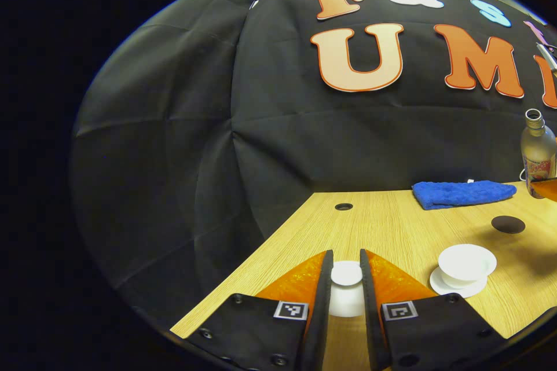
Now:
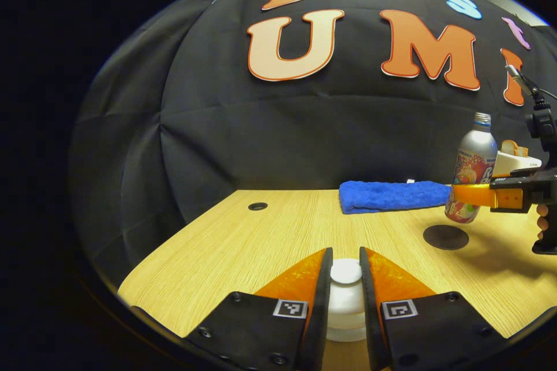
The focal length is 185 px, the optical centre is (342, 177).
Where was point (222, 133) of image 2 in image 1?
[301, 140]
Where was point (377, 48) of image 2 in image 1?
[438, 62]
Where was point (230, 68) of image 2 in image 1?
[300, 77]
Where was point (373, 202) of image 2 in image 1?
[447, 199]
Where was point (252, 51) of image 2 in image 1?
[322, 62]
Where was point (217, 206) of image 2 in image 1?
[301, 207]
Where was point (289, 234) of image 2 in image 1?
[387, 229]
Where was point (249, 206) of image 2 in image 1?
[336, 207]
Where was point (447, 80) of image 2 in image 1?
[498, 90]
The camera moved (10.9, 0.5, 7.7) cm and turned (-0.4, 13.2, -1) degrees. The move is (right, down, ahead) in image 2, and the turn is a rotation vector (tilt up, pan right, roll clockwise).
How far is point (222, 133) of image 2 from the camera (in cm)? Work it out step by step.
Match in image 1: (301, 140)
Lens distortion: too large to triangulate
Depth by eye ≈ 49.2 cm
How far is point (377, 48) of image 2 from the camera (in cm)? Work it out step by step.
Match in image 1: (438, 62)
Lens distortion: too large to triangulate
Depth by eye ≈ 41.2 cm
